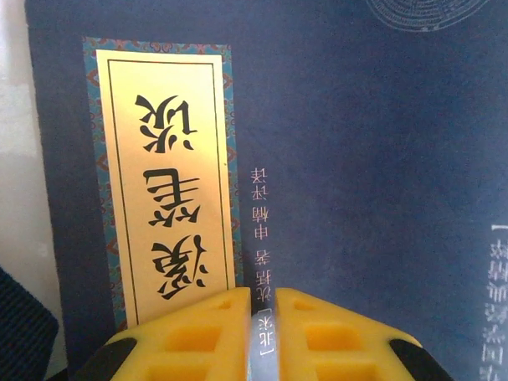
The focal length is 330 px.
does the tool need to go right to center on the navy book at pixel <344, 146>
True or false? true
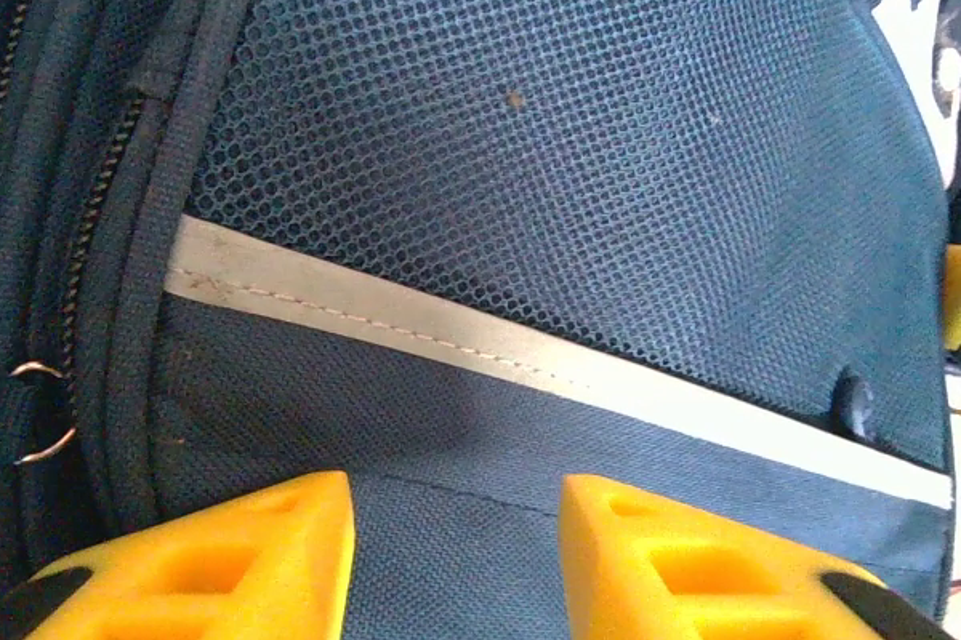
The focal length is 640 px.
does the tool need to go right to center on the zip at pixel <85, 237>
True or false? false
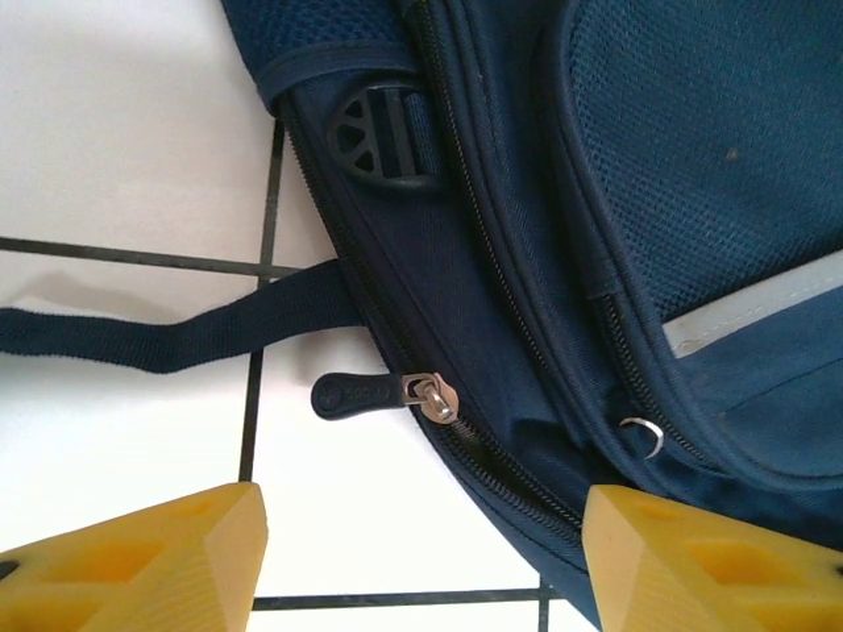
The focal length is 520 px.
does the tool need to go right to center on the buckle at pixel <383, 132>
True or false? false
